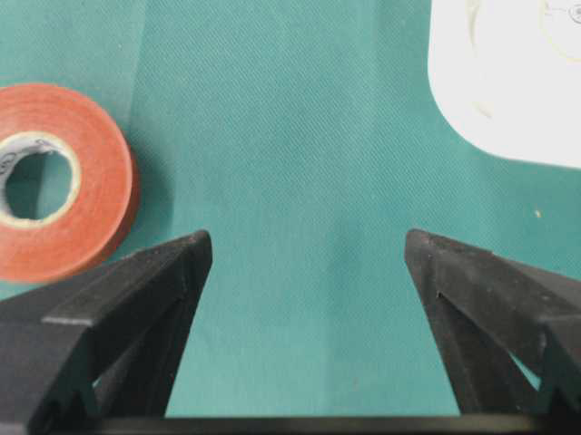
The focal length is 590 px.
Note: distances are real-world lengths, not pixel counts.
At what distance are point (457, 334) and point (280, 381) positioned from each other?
12.3 centimetres

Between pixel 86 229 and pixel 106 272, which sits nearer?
pixel 106 272

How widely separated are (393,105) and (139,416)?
186 mm

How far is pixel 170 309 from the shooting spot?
13.2 centimetres

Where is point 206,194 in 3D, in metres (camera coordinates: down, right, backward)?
(-0.013, -0.033, -0.245)

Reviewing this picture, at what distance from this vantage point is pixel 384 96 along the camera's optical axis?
0.849 ft

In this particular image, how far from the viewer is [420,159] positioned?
0.256 m

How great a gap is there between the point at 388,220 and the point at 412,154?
3.1cm

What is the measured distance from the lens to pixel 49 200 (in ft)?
0.782

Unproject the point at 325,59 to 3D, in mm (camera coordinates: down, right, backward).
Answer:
(-73, 17, -259)

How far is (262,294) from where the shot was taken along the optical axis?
0.241 m

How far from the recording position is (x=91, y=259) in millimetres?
219

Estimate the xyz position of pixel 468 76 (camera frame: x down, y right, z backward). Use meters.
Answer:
(-0.067, 0.081, -0.262)

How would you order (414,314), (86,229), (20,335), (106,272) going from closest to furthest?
(20,335) → (106,272) → (86,229) → (414,314)

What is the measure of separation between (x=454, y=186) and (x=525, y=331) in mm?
175

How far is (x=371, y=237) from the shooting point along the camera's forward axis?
24.8cm

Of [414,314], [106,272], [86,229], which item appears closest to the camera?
[106,272]

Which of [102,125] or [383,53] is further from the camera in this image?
[383,53]

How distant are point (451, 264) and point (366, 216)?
131mm

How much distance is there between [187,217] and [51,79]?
0.269 feet

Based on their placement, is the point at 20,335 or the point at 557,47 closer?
the point at 20,335

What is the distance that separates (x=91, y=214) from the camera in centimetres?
22.1

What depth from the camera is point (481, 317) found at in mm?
105
